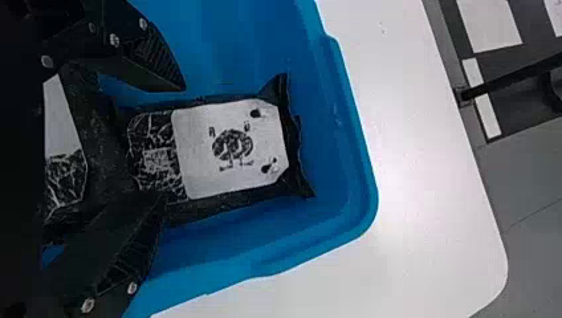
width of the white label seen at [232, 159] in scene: 6.6 cm
